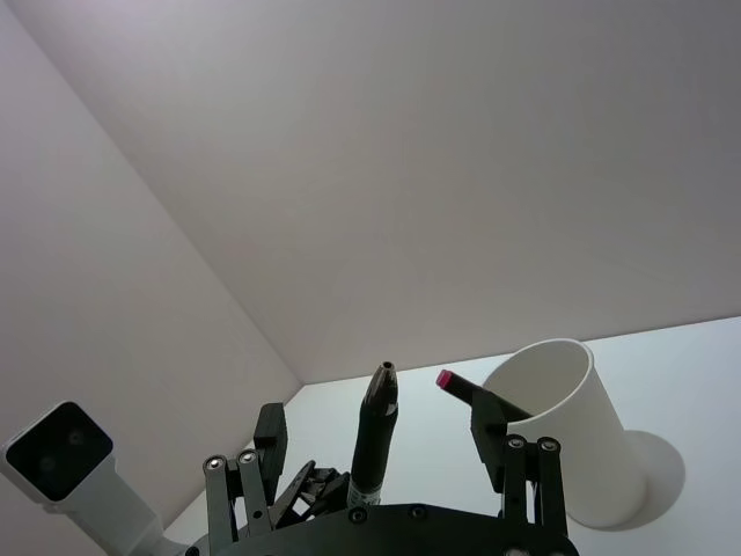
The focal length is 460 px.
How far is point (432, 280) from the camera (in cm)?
60.8
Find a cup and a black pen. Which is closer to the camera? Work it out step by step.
Cup: at (549, 379), depth: about 35.5 cm
Black pen: at (379, 408), depth: about 13.4 cm
Depths: 13.4 < 35.5
Closer to the camera: black pen
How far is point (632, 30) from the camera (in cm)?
34.2
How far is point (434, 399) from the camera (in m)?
0.62
